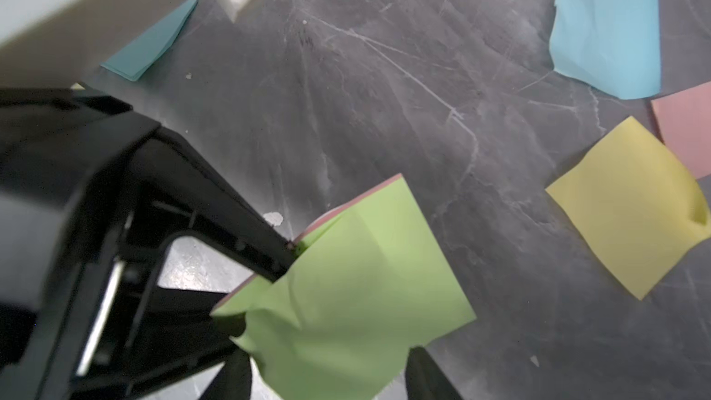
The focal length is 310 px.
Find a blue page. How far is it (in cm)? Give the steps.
Position in the image: (606, 29)
Opposite edges: (554, 24), (659, 34)
Size in the image = √((659 - 554)² + (34 - 24)²) = 105 px
True size ≈ 6.6 cm
Depth = focal length × true size / size in the image = 310 × 6.6 / 105 = 19.5 cm
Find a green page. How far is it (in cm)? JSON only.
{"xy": [310, 348], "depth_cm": 10.7}
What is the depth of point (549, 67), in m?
0.21
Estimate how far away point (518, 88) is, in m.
0.21
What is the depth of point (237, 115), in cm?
22.2
